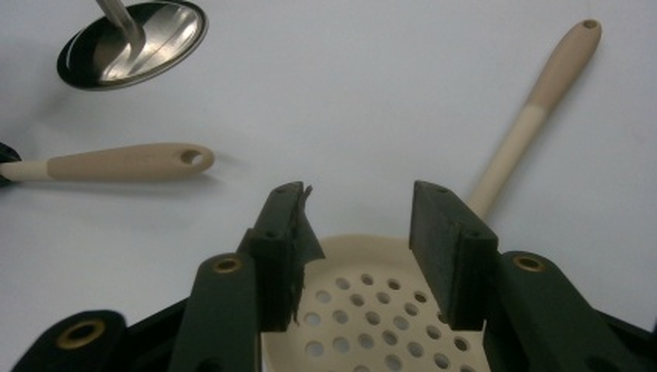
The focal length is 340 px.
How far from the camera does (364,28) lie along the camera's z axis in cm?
29.4

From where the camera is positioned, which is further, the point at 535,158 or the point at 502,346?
the point at 535,158

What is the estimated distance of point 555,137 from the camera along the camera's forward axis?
202 mm

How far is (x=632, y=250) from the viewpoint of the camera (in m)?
0.16

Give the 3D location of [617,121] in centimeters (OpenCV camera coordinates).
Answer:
(17.6, -4.0, 20.2)

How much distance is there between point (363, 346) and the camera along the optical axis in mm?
136

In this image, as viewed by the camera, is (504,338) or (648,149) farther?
(648,149)

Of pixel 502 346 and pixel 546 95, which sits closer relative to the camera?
pixel 502 346

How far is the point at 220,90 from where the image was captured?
27.0 centimetres

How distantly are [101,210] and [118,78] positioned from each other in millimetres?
138

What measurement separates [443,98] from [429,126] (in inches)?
1.14

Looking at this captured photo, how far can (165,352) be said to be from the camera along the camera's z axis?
0.06 m

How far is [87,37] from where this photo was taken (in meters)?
0.32

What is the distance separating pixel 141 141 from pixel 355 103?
160mm

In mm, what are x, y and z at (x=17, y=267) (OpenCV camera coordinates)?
(-185, 48, 200)

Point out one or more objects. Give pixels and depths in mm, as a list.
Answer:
- handle [535,99]: 203 mm

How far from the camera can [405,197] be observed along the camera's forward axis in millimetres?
193

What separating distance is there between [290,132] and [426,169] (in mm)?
95
